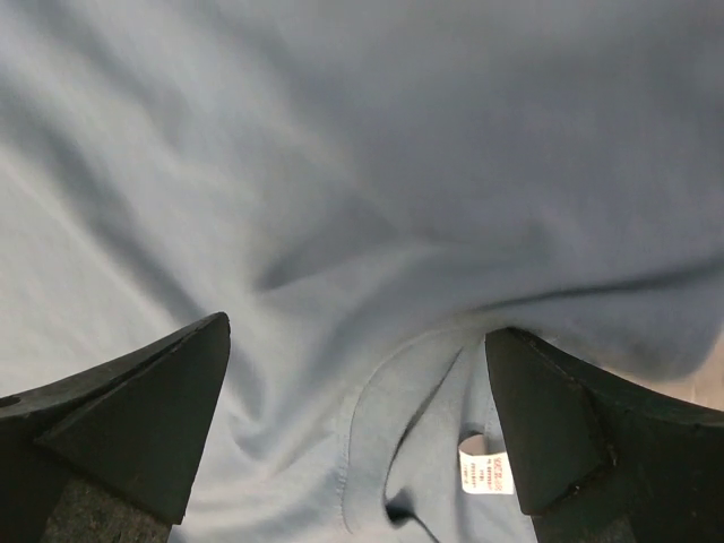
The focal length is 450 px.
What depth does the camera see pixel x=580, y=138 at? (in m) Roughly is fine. 0.12
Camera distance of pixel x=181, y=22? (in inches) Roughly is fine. 5
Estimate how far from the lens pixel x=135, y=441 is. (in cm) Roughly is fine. 9
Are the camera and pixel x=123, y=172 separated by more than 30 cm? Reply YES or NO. NO
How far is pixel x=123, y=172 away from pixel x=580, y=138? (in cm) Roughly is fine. 14
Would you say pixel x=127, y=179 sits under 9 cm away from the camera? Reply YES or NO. NO
